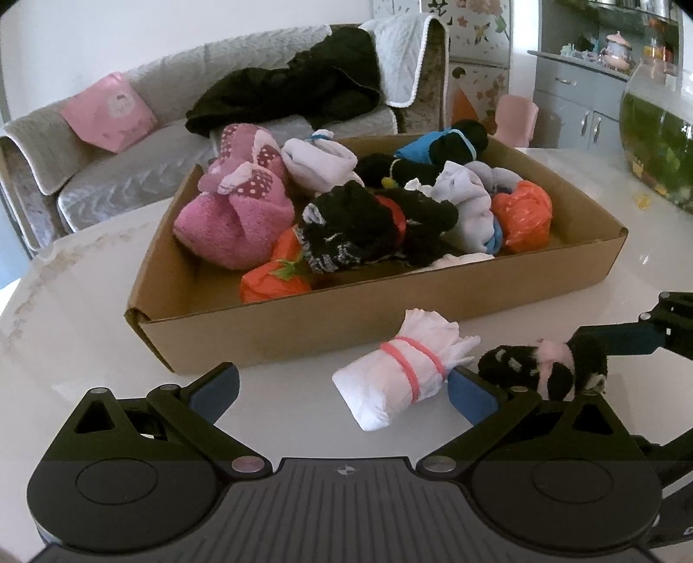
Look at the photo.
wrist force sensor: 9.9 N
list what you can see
Cardboard box, assorted tied bundles, black gripper parts, white table, couch, pink cushion, dark garment, grey cabinet and a glass container with greenery in it.
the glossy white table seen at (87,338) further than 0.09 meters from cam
Yes
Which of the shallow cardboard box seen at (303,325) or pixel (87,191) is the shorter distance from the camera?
The shallow cardboard box seen at (303,325)
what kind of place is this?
It looks like a room in a home, with a white table in front of a grey couch.
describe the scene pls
A shallow cardboard box full of tied-up cloth and plastic bundles sits on a shiny white tabletop. Two more bundles lie in front of it, one white with red bands and one dark with a pink tie, near the black gripper. Behind the table there's a couch with a pink cushion and a dark garment on it.
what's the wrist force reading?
9.9 N
